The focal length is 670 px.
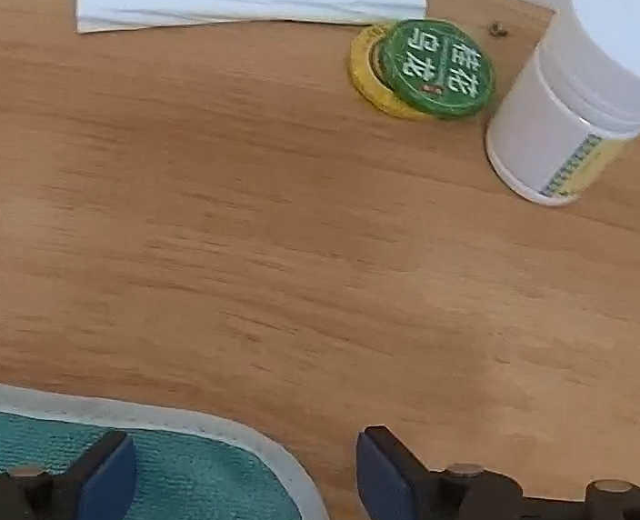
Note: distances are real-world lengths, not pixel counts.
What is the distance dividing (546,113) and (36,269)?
0.150 metres

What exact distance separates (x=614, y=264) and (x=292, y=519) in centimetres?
13.4

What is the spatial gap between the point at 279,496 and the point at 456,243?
9.2 centimetres

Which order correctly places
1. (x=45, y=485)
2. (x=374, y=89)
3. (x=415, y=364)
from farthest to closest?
(x=374, y=89)
(x=415, y=364)
(x=45, y=485)

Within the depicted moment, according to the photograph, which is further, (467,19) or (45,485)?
(467,19)

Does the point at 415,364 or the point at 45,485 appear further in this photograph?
the point at 415,364

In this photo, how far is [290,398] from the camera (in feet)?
0.578

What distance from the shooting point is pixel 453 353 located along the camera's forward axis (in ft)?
0.625

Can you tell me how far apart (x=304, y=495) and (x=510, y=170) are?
11.9cm

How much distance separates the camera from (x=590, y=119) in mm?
178

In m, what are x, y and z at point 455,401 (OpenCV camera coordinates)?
(0.037, 0.038, 0.184)

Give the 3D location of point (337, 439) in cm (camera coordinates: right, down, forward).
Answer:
(0.5, 4.6, 17.4)

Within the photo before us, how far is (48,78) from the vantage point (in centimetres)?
20.7

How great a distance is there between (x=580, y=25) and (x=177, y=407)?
0.143 meters

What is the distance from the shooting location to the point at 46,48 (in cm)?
21.2

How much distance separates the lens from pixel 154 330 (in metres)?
0.177

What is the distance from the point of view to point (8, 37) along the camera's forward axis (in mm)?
212

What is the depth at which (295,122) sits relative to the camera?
21.5cm

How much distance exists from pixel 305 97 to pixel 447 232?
63mm

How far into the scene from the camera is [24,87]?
0.668 feet

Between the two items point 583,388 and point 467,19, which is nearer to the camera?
point 583,388

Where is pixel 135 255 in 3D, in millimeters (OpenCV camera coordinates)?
(-51, -1, 185)

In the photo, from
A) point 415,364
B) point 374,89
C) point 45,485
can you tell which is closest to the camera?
point 45,485
